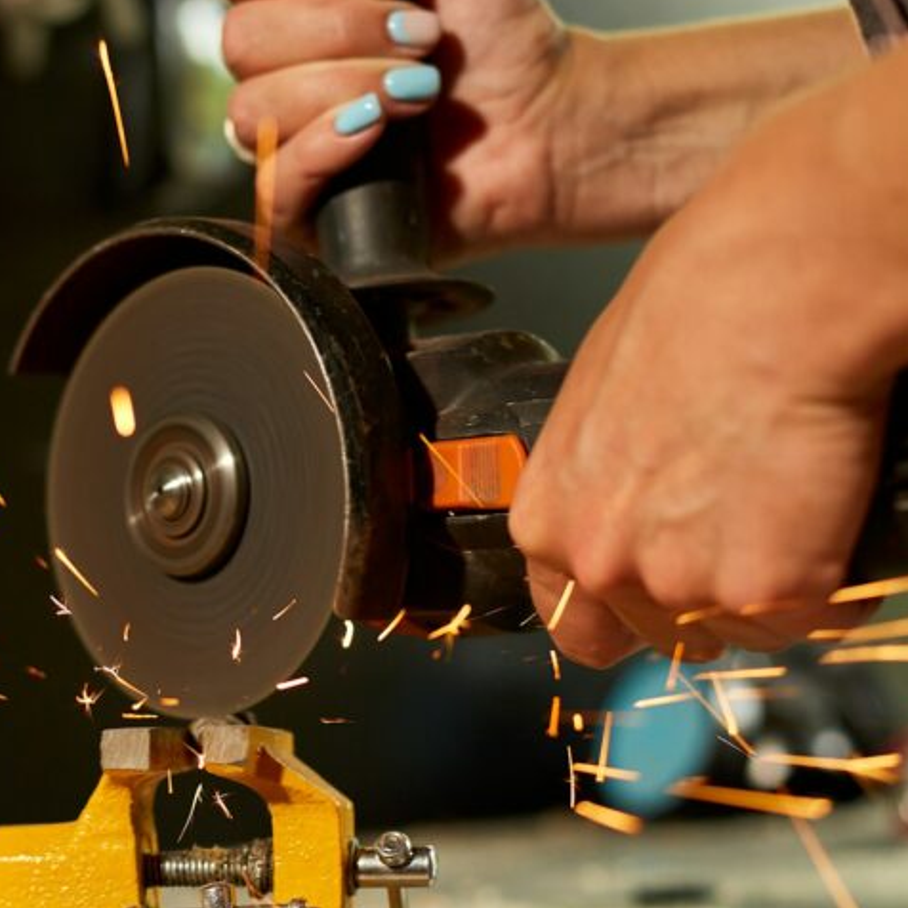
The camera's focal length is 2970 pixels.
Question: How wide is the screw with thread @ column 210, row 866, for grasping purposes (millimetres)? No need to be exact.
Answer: 9

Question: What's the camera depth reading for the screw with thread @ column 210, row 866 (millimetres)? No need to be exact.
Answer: 774

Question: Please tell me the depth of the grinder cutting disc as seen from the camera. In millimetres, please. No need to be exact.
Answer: 771

